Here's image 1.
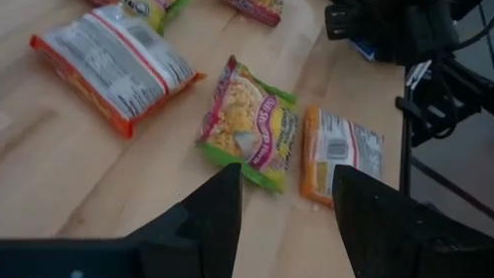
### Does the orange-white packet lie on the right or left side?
Left

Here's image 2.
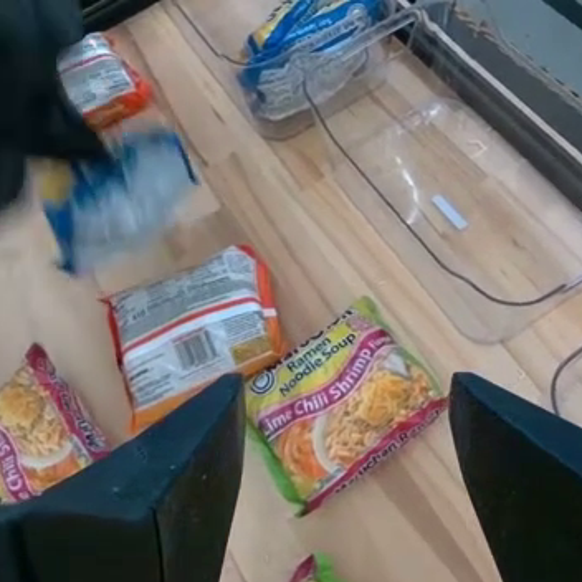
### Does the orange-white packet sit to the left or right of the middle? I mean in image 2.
Left

